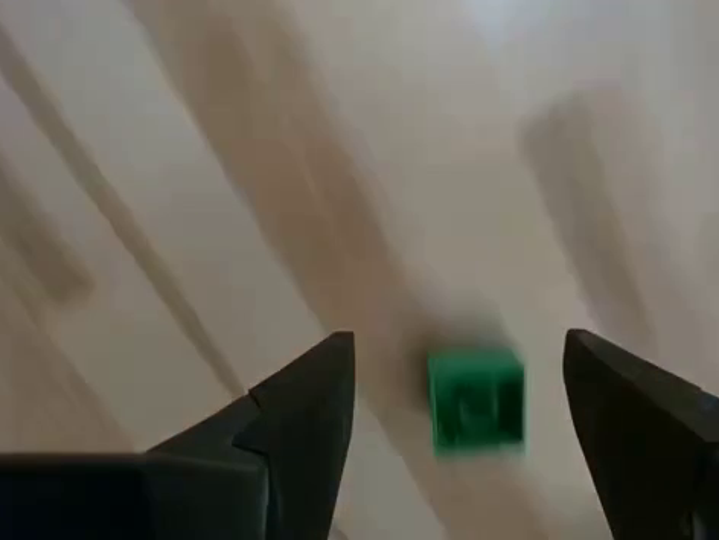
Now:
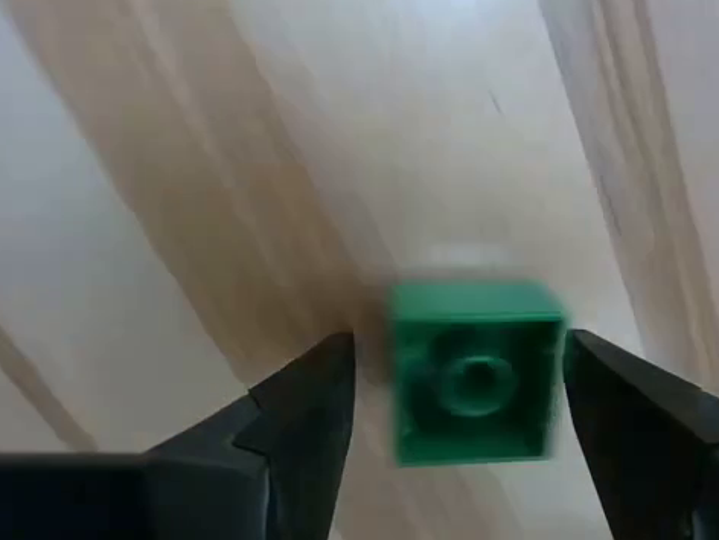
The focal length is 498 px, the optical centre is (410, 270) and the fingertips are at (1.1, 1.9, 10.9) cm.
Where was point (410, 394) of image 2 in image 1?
[440, 416]
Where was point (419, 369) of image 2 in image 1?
[447, 403]
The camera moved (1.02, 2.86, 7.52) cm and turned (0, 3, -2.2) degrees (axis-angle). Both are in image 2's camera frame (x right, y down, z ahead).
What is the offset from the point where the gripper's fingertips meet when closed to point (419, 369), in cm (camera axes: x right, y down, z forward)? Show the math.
Match in image 1: (447, 403)
Lens distortion: small
Without the rotation = (447, 403) rotated by (0, -3, 2.2) degrees = (416, 404)
Disparity in y = 404 − 369 = 35 px
Pixels from centre = 404 − 270 = 134 px
Depth = (focal length × move down − pixels from centre × move ahead) ÷ disparity = (498 × 2.86 − 134 × 7.52) ÷ 35 = (1424.28 − 1007.68) ÷ 35 = 416.6 ÷ 35 = 11.9 cm
Right of the camera = (x − centre x) × depth ÷ focal length = (419 − 410) × 11.9 ÷ 498 = 0.2 cm
Down from the camera = (y − centre y) × depth ÷ focal length = (369 − 270) × 11.9 ÷ 498 = 2.4 cm
From the fingertips = (right, down, depth) − fingertips = (0.2, 2.4, 11.9) − (1.1, 1.9, 10.9) = (-0.9, 0.5, 1.0) cm
Between the fingers? maybe
